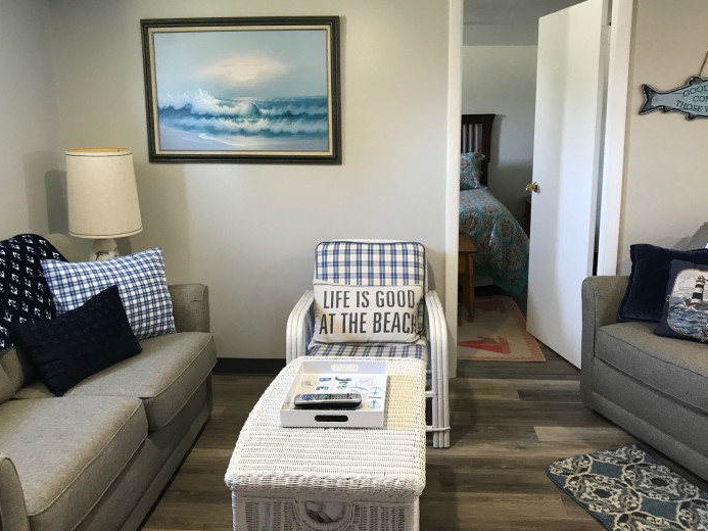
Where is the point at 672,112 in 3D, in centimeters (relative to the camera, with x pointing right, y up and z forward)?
(163, 78, 340)

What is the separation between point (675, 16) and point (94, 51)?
9.72 feet

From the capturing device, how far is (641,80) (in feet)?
11.1

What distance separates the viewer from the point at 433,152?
346cm

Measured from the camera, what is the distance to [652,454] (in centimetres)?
278

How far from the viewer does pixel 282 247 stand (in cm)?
361

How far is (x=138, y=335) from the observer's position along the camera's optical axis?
2.88 m

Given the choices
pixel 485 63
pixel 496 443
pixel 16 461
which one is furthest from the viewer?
pixel 485 63

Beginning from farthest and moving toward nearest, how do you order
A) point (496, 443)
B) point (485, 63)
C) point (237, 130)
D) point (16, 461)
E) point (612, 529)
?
point (485, 63) > point (237, 130) > point (496, 443) > point (612, 529) > point (16, 461)

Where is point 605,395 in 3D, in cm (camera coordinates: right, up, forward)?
(116, -60, 306)

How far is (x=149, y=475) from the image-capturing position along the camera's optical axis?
2.40 metres

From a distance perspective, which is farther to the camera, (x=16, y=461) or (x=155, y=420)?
(x=155, y=420)

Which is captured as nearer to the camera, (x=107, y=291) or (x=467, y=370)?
(x=107, y=291)

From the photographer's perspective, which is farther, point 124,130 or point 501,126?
point 501,126

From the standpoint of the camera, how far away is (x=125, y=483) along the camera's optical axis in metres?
2.19

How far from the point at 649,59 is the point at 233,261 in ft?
7.84

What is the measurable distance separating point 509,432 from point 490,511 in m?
0.64

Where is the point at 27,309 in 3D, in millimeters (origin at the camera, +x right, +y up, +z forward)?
(-1209, -164, 2491)

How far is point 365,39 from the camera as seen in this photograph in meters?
3.37

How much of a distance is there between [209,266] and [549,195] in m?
2.03

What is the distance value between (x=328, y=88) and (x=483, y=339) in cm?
189

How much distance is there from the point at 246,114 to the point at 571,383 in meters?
2.23

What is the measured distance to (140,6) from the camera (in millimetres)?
3425
